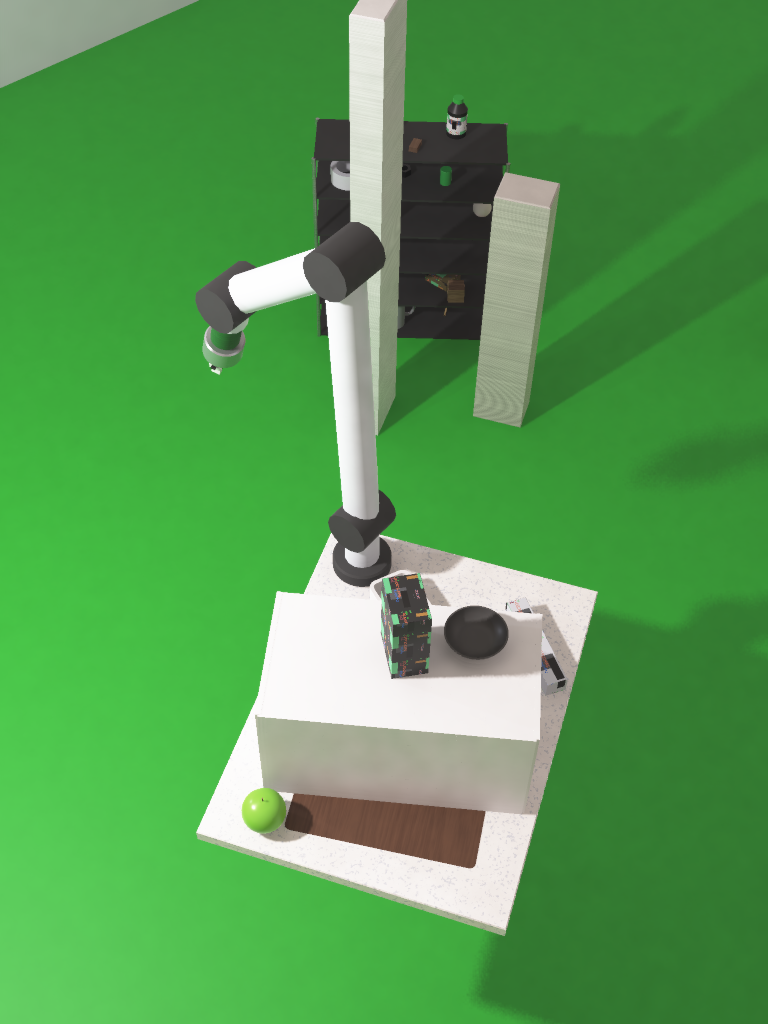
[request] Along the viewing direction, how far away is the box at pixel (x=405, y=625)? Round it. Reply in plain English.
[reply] The z-distance from the camera to the box at pixel (x=405, y=625) is 7 ft.
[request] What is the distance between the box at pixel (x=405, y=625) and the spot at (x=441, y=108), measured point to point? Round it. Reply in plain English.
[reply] The estimated distance from the spot at (x=441, y=108) to the box at pixel (x=405, y=625) is 11 ft.
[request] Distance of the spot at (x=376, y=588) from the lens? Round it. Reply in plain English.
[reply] In this image, the depth of the spot at (x=376, y=588) is roughly 9 ft.
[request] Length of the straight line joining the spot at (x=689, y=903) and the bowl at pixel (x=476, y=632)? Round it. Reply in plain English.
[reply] The distance from the spot at (x=689, y=903) to the bowl at pixel (x=476, y=632) is 4 ft.
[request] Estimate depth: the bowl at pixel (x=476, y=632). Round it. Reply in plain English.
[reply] The camera is separated from the bowl at pixel (x=476, y=632) by 8 ft.
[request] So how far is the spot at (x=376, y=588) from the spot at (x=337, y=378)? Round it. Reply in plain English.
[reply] The Euclidean distance from the spot at (x=376, y=588) to the spot at (x=337, y=378) measures 2 ft.
